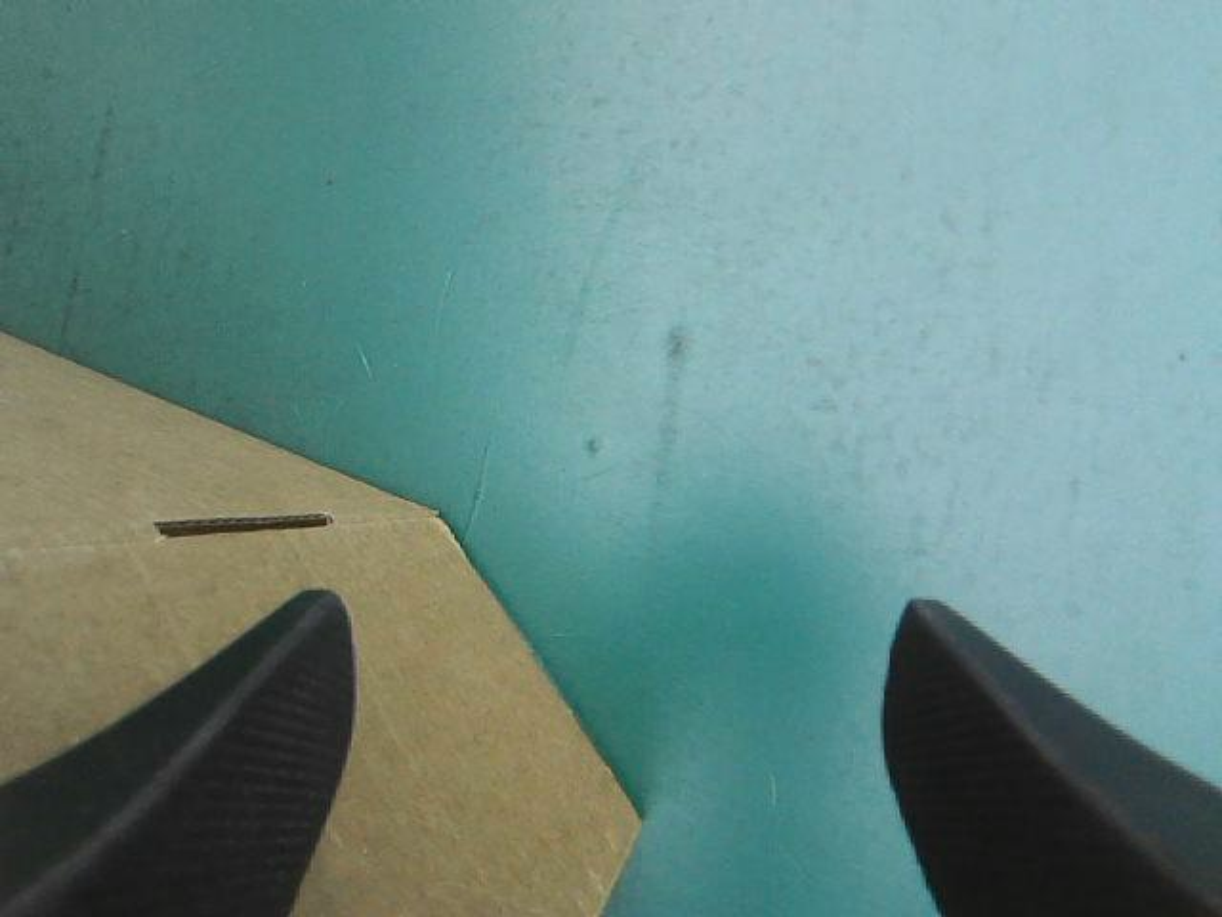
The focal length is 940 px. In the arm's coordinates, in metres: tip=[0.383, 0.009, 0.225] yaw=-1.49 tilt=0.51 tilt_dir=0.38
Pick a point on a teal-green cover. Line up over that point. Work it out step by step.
Teal-green cover: at (764, 287)
Where the gripper would land: (694, 591)
Error right in the picture ≈ 0.020 m
Error up in the picture ≈ 0.087 m
Picture right, in the arm's axes = (cos(yaw), sin(yaw)) = (cos(-1.49), sin(-1.49)) = (0.081, -0.997)
Picture up, in the arm's axes = (-sin(yaw), cos(yaw)) = (0.997, 0.081)
Move = error right * picture right + error up * picture up = 0.020 * (0.081, -0.997) + 0.087 * (0.997, 0.081) = (0.088, -0.013) m
Goal = tip + move = (0.383, 0.009) + (0.088, -0.013) = (0.471, -0.004) m
Length of the move = sqrt(0.088^2 + (-0.013)^2) = 0.089 m
Already lined up (within 0.02 m)? 0.089 >= 0.02, so no
